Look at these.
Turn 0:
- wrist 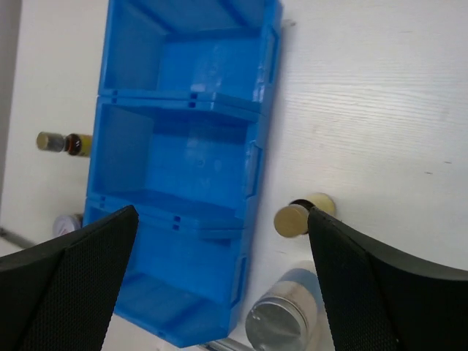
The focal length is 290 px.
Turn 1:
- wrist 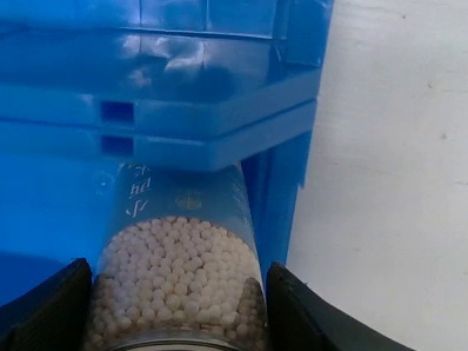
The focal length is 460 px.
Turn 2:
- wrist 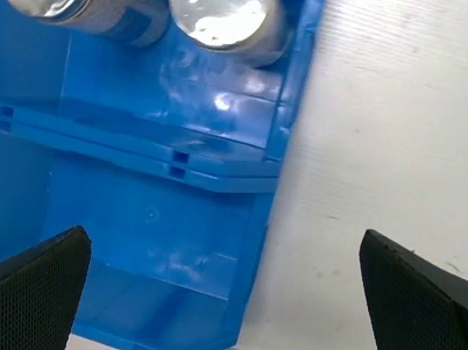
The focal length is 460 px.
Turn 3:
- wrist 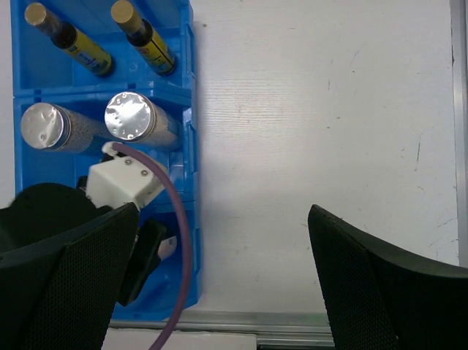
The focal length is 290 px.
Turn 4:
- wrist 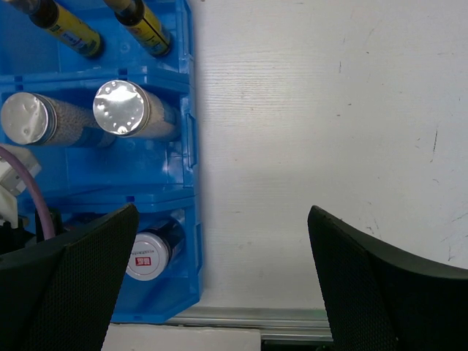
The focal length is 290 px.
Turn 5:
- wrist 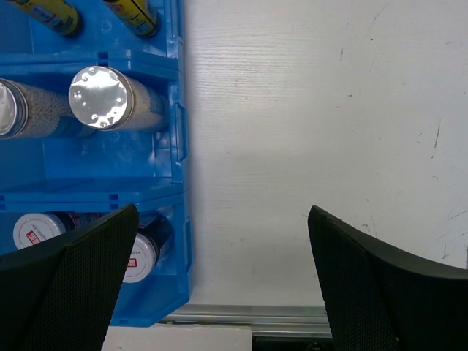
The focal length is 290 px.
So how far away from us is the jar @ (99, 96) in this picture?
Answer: 26.0 cm.
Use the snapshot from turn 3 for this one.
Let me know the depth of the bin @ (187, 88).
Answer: 42.4 cm.
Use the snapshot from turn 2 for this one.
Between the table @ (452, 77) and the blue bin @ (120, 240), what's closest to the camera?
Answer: The table.
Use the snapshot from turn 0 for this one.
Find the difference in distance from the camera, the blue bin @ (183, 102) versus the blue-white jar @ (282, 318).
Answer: 9.7 cm.
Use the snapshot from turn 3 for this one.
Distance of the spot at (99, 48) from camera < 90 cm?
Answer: Yes.
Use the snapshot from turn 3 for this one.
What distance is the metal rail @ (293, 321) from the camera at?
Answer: 46.3 cm.
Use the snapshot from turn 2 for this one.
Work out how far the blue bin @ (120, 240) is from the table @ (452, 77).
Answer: 33.7 cm.
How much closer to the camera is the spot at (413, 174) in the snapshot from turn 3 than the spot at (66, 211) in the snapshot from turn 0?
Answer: 18.0 cm.
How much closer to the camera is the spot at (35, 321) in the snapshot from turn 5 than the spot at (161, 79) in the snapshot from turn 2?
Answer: 34.7 cm.
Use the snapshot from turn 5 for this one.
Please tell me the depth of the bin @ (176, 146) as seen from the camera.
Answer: 36.4 cm.
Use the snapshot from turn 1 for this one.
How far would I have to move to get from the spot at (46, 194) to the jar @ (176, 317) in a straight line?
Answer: 20.2 cm.
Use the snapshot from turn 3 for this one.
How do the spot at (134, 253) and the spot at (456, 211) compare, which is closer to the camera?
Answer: The spot at (134, 253).
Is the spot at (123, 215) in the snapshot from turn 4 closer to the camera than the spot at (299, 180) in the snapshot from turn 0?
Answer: Yes.
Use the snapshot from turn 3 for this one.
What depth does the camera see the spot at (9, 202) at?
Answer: 51.2 cm.
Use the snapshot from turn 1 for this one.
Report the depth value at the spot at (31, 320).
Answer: 8.9 cm.
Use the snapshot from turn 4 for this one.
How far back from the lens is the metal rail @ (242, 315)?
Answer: 46.1 cm.
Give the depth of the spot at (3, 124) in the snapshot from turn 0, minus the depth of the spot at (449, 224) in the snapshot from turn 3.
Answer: 30.3 cm.
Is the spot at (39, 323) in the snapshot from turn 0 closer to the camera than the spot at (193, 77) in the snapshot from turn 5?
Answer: Yes.
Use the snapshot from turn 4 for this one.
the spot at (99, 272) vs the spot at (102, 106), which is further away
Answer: The spot at (102, 106).
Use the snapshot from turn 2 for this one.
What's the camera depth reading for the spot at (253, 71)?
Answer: 40.5 cm.
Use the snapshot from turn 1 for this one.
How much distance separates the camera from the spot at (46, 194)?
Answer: 28.4 cm.
